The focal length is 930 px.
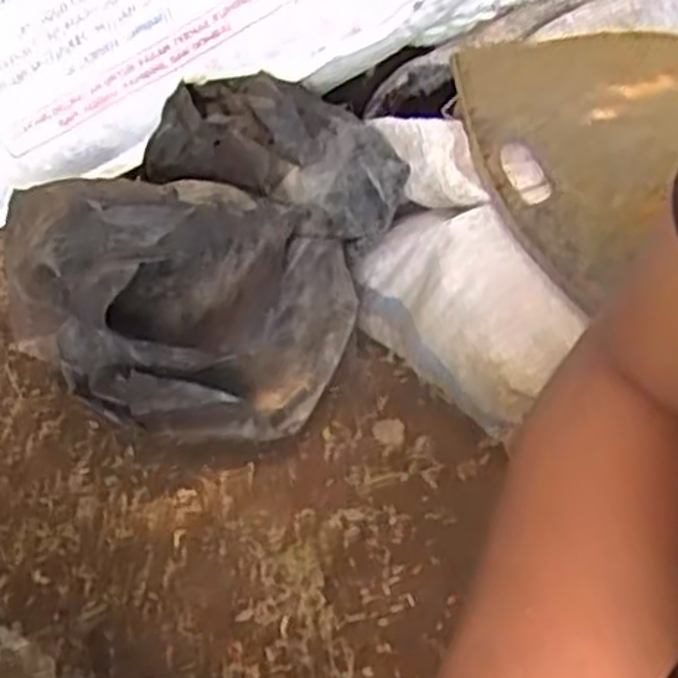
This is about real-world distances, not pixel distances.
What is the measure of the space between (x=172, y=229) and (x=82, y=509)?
0.218m

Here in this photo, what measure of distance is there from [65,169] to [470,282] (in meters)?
0.385

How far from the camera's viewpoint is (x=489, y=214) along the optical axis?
2.206 ft

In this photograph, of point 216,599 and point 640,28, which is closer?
point 216,599

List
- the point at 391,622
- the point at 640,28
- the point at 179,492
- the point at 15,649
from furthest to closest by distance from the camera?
the point at 640,28 > the point at 179,492 > the point at 391,622 > the point at 15,649

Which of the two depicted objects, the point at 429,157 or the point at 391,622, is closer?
the point at 391,622

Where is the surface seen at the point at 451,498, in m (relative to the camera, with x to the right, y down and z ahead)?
(0.069, 0.099, 0.621)

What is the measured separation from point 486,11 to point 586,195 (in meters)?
0.301

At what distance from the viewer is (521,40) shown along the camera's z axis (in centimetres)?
84.0

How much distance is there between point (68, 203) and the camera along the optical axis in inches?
24.91

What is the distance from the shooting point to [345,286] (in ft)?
2.324

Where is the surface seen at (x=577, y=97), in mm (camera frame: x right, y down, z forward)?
(178, -184, 724)

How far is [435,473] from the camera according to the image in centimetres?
64.8

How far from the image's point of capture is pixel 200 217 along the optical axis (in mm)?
630

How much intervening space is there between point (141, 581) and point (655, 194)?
408 millimetres

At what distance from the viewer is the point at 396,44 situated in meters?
0.776

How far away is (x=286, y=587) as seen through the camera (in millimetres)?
596

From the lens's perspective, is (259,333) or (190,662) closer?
(190,662)

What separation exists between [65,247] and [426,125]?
11.09 inches

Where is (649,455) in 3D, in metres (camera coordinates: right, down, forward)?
(0.111, 0.041, 0.367)

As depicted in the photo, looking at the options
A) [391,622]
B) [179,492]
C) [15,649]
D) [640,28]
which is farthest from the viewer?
[640,28]

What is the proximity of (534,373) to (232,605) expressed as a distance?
23.5 cm

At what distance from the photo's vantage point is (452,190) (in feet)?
2.299
